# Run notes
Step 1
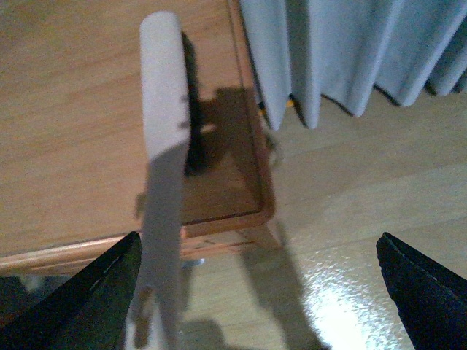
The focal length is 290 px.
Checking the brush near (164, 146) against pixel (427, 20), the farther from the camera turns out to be pixel (427, 20).
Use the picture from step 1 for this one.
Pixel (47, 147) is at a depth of 312 millimeters.
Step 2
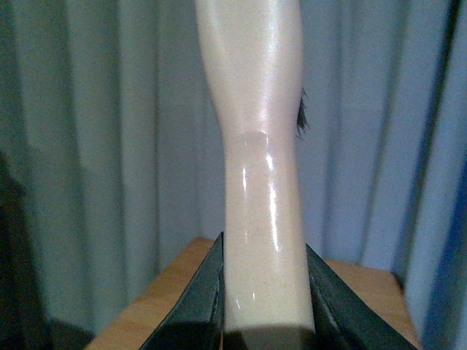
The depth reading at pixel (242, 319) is 72 millimeters.
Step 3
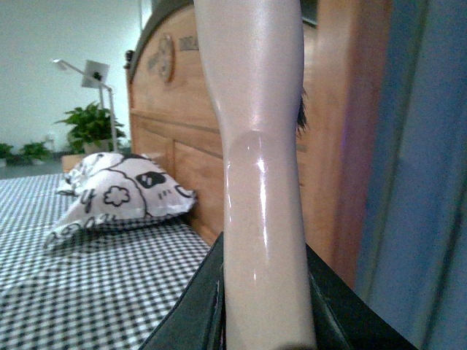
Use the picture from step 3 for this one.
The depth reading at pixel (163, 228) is 871 millimeters.
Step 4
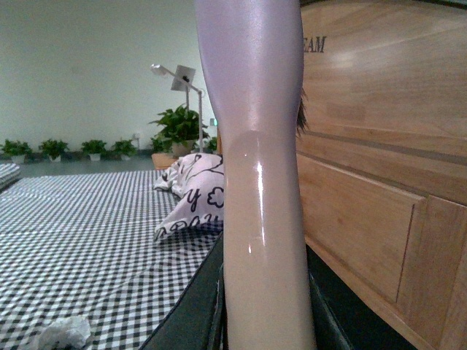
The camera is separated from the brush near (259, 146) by 88 millimeters.
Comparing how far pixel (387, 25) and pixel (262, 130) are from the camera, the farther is pixel (387, 25).
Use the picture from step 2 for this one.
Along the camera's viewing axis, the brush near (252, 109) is 88 millimeters out.
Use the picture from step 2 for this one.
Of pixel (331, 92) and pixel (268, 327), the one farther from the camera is pixel (331, 92).
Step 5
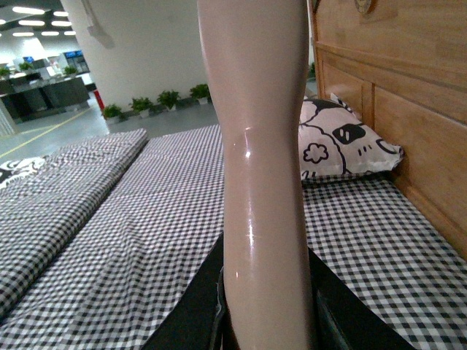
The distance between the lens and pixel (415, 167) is 696 millimeters.
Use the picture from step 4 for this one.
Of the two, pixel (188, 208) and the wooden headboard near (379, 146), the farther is pixel (188, 208).
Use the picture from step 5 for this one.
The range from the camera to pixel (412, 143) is 688 millimeters.
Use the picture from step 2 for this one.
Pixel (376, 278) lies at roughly 624 millimeters from the camera.
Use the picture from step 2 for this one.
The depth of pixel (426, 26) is 493 millimeters.
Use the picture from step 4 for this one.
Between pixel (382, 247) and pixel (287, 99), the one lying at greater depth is pixel (382, 247).
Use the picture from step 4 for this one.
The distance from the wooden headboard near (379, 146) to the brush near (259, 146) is 503 millimeters.
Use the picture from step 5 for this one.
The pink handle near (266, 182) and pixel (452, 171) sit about 644 millimeters from each other.
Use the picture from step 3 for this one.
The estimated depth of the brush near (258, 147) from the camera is 87 millimeters.
